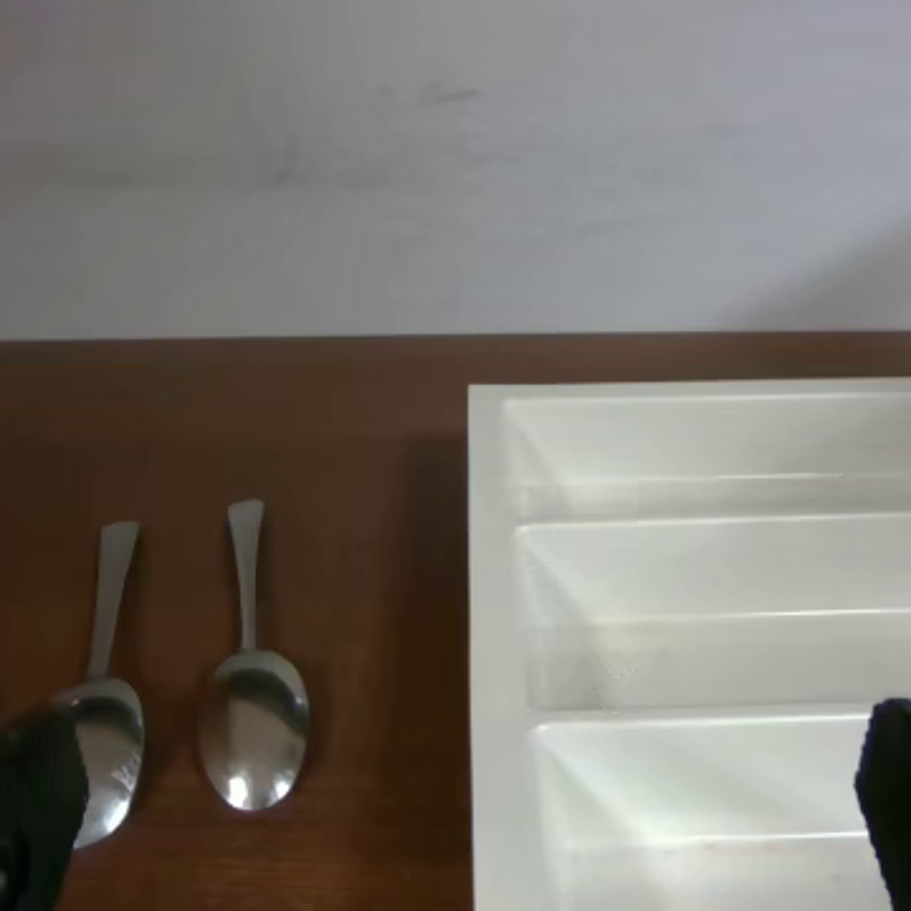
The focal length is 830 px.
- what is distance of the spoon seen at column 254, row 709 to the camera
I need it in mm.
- Approximately 299 millimetres.
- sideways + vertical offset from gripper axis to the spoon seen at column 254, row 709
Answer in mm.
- 82 millimetres left, 142 millimetres down.
